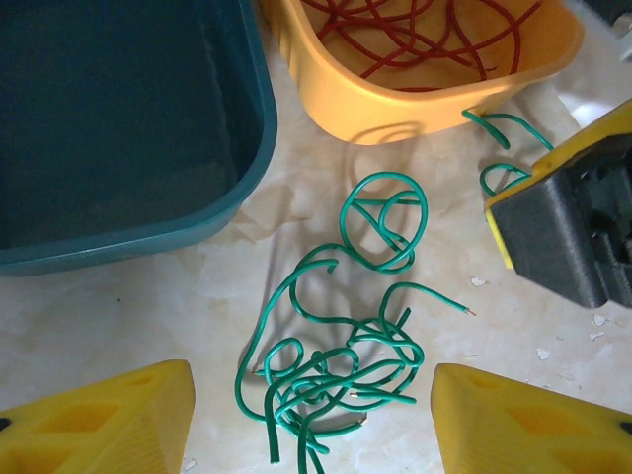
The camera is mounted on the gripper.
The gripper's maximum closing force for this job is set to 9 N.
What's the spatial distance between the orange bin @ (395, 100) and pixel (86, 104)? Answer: ~16.4cm.
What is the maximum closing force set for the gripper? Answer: The maximum closing force is set to 9 N.
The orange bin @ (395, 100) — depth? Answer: ~17.7cm.
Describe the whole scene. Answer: Several green wires lie in a loose tangle on a pale, worn surface, with a dark teal bin at the upper left and an orange bin holding red wires at the top. Two yellow gripper fingers show at the bottom corners, and a yellow and black object is at the right, with more green wire near it.
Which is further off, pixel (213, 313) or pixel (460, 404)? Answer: Pixel (213, 313).
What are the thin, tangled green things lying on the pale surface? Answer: Pieces of insulated wire
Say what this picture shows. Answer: A gripper's view of green wires on a pale surface beside a dark teal bin and an orange bin with red wires inside.
